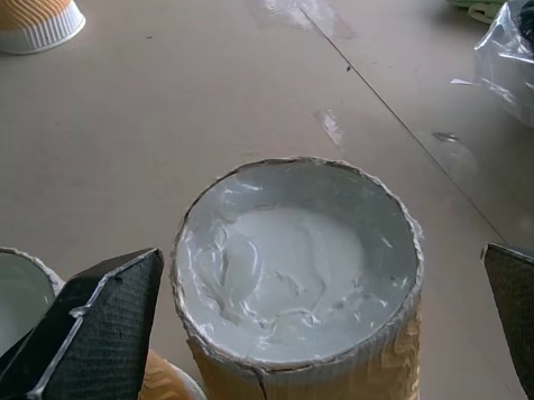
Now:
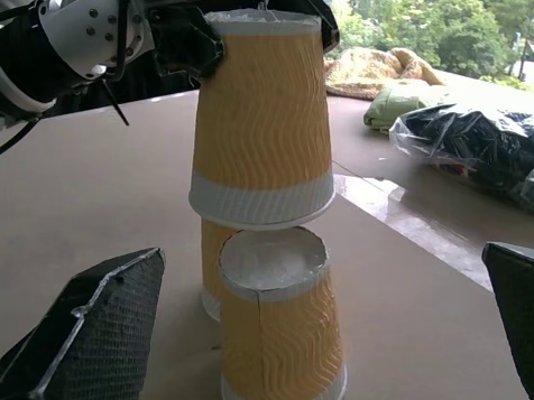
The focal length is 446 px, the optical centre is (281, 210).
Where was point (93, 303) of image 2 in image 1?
on the gripper
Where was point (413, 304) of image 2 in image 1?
out of view
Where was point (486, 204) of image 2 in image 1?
out of view
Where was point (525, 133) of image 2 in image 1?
out of view
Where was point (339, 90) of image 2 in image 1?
out of view
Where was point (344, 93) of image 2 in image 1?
out of view
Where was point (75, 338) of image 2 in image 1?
on the gripper
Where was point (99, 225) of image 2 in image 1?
out of view
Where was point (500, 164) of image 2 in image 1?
out of view
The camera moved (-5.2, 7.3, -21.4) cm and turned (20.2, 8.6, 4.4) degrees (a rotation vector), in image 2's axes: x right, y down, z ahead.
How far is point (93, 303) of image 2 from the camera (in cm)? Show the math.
In image 1: it moves with the camera, so can't triangulate
Estimated depth: about 6.9 cm
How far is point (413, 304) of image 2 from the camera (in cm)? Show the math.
In image 1: out of view, so can't triangulate
Estimated depth: about 27.1 cm
